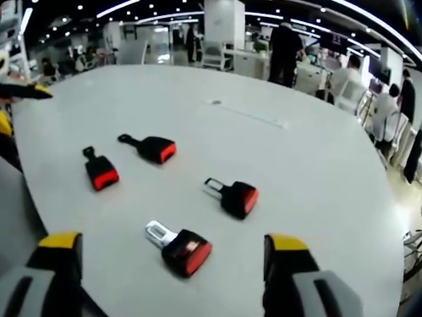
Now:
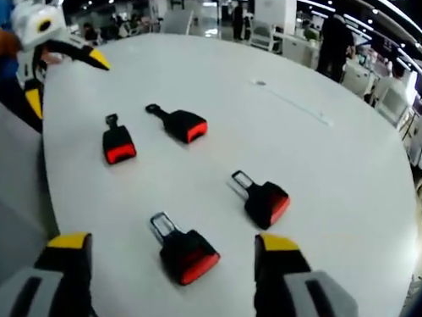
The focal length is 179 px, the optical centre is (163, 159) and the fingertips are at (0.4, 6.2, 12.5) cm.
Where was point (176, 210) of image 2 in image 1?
[164, 216]
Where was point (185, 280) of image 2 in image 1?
[188, 272]
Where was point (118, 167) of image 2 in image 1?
[105, 192]
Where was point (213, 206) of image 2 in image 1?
[194, 209]
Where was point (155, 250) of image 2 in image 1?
[154, 252]
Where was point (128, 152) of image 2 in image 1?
[112, 178]
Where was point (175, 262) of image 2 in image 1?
[175, 258]
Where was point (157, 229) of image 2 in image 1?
[152, 235]
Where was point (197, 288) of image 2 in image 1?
[198, 277]
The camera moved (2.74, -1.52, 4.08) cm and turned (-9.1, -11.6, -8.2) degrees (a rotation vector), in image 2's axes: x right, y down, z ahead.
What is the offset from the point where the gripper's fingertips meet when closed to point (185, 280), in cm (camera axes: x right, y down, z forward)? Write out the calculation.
Match in image 1: (188, 272)
Lens distortion: too large to triangulate
Depth: about 14.1 cm
Right of the camera: about 2.1 cm
Down from the camera: about 11.5 cm
Offset = (right, down, depth) - fingertips = (2.1, 11.5, 14.1) - (0.4, 6.2, 12.5) = (1.7, 5.3, 1.6) cm
Would closing now pinch that exact spot? no
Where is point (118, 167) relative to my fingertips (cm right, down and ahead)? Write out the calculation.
Match in image 1: (105, 192)
Lens distortion: too large to triangulate
Depth: about 27.9 cm
Right of the camera: about -7.2 cm
Down from the camera: about 1.3 cm
Offset = (right, down, depth) - fingertips = (-7.2, 1.3, 27.9) - (0.4, 6.2, 12.5) = (-7.6, -4.9, 15.4) cm
Would closing now pinch that exact spot? no
